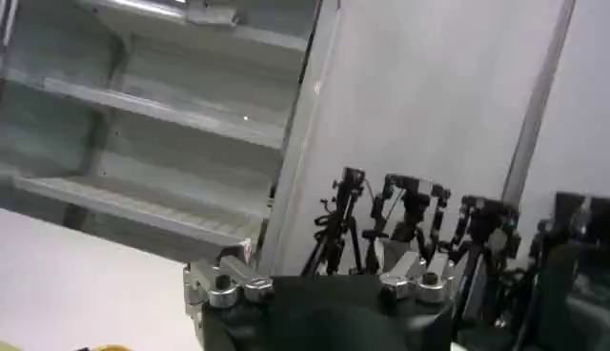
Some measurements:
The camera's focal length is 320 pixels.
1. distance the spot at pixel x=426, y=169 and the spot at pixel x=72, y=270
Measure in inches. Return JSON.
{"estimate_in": 57.9}
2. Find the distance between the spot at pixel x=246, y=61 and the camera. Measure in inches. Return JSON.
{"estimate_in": 55.1}
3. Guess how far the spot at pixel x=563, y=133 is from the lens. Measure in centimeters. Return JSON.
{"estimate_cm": 154.8}
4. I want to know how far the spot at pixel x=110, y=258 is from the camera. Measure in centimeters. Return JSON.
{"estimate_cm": 54.1}
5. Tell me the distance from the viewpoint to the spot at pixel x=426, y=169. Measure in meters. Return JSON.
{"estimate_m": 1.580}
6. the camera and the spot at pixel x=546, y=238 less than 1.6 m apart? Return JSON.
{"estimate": true}
